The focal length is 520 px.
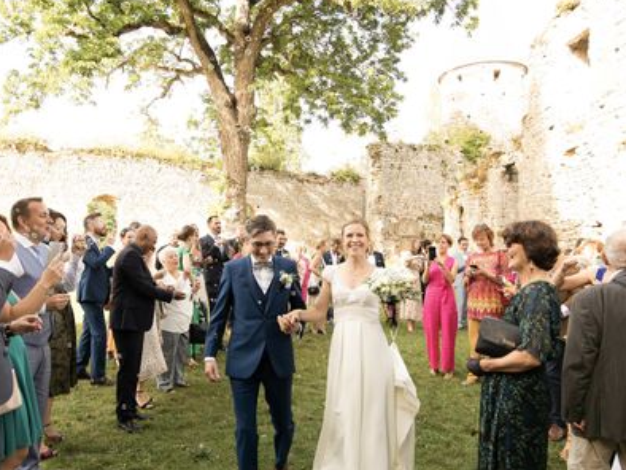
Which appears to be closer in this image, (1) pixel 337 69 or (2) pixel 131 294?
(2) pixel 131 294

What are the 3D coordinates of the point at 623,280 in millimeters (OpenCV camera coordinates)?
(2093, 311, 3709)

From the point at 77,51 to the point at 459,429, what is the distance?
1312 centimetres

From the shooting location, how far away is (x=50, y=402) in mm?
5381

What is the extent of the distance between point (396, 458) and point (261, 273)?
1.97 meters

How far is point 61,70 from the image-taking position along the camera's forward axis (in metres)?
13.8

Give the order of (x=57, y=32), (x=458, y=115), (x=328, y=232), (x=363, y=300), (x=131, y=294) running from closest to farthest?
(x=363, y=300) < (x=131, y=294) < (x=57, y=32) < (x=328, y=232) < (x=458, y=115)

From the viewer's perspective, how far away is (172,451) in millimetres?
5363

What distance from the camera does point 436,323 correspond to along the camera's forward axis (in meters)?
9.03

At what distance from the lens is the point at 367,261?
4525mm

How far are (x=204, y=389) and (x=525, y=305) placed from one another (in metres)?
5.61

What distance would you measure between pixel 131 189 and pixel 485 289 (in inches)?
731

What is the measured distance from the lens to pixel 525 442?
3230 millimetres

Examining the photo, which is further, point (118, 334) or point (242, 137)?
point (242, 137)

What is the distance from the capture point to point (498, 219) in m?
19.9

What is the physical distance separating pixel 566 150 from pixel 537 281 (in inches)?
518

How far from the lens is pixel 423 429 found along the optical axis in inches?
243

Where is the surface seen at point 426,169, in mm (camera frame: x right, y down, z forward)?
(5882, -3423, 28056)

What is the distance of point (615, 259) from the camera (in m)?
3.75

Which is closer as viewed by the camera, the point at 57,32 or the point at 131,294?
the point at 131,294

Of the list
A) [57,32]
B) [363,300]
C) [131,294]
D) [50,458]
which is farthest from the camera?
[57,32]

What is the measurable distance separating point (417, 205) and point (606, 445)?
24210mm

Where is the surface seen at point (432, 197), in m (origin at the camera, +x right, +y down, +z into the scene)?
(6.23, -1.93, 28.11)
